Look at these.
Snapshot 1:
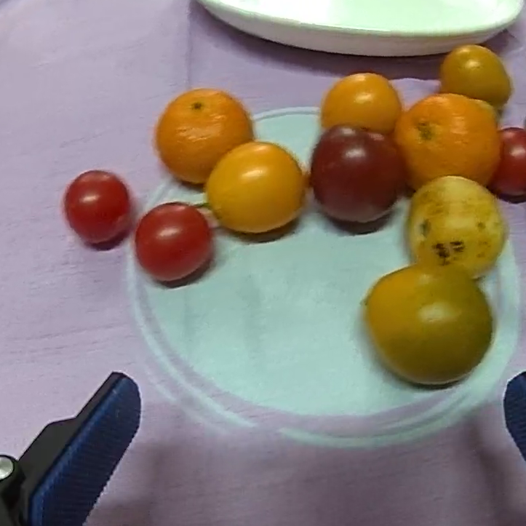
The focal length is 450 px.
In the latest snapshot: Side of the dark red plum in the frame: right.
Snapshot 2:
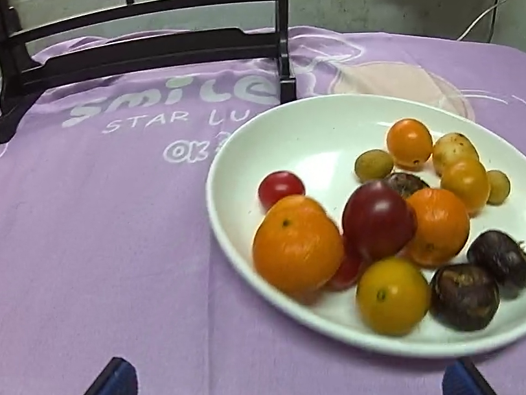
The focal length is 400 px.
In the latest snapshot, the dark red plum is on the right.
